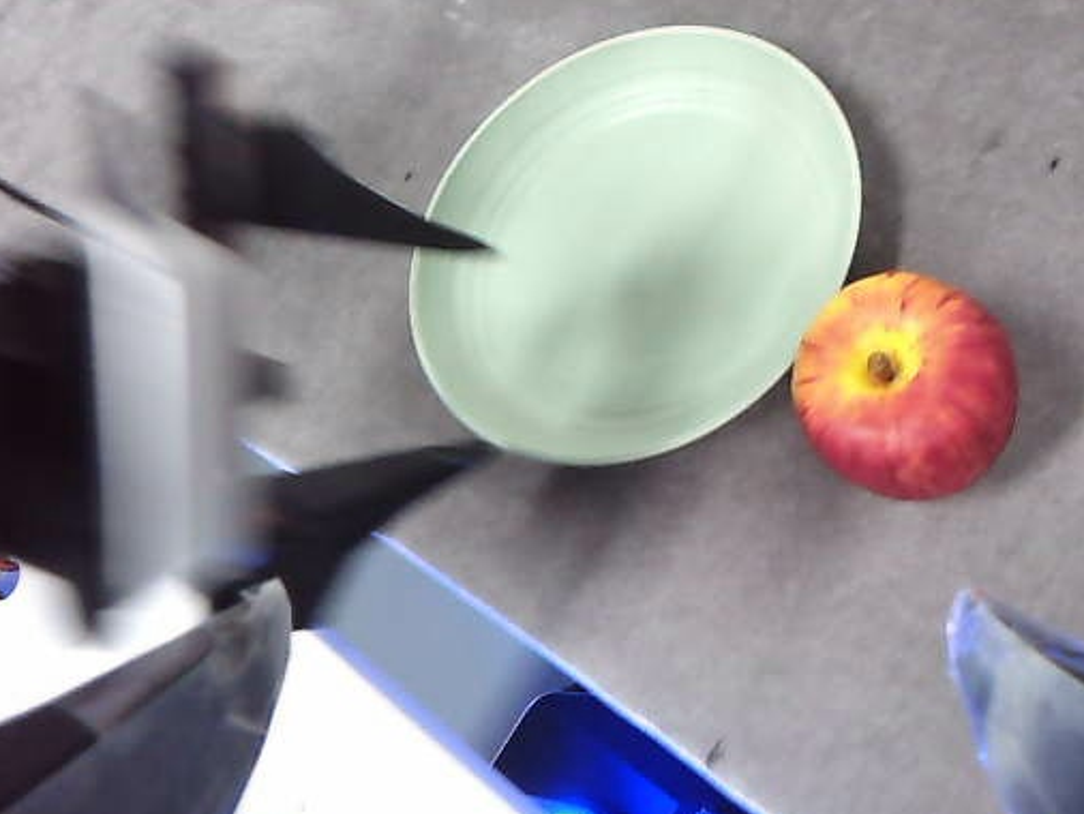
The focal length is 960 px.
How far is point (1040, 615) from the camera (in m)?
0.315
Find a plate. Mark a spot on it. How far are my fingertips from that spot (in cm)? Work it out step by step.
Where the fingertips would meet: at (626, 618), depth: about 13.4 cm
Plate: at (643, 245), depth: about 42.3 cm
Ahead = object depth - fingertip depth = 42.3 - 13.4 = 28.9 cm
Right of the fingertips: about 0.7 cm
Down from the fingertips: about -10.8 cm
Straight-line distance = sqrt(ahead^2 + right^2 + down^2) = sqrt(28.9^2 + 0.7^2 + (-10.8)^2) = 30.9 cm
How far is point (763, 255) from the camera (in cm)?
39.7
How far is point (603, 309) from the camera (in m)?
0.420
